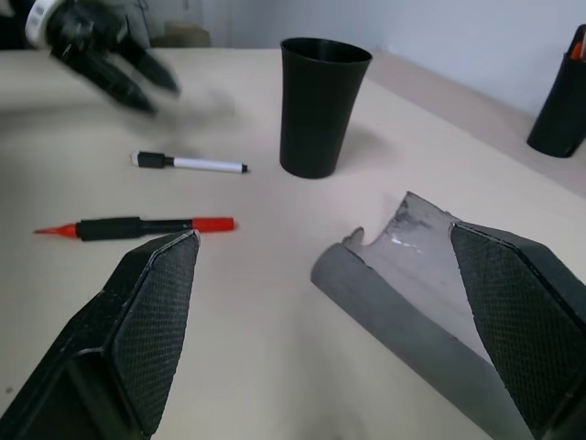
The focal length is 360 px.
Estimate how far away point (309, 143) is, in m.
0.326
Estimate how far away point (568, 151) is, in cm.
47.7
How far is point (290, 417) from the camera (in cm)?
17.8
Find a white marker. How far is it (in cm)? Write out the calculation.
Location: (143, 159)
Endpoints: (131, 158), (248, 167)
Span in pixels = sqrt((248 - 131)**2 + (167 - 158)**2) = 117 px
Real span ~ 10.9 cm
Distance from the camera = focal length * real span / span in pixels = 360 * 10.9 / 117 = 33.5 cm
